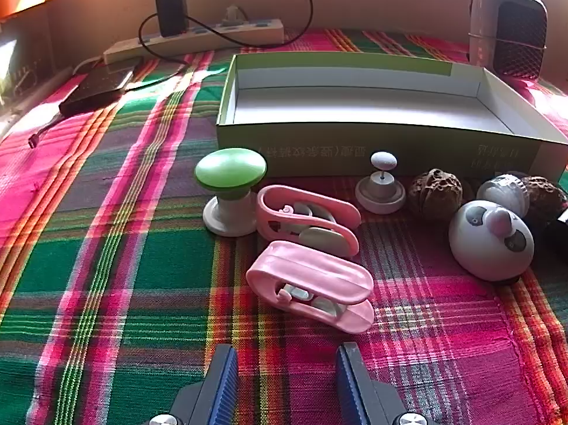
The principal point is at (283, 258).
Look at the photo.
- Compute the position of the green-topped mushroom knob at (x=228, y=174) relative to the camera in centimeters. Axis convention: x right, y forward, z up.
= (-2.5, 15.3, 4.0)
- How many centimeters is the pink clip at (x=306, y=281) from the camera along each axis? The axes are x right, y forward, z up; give signed x, y, z.
= (0.7, 12.4, -0.6)
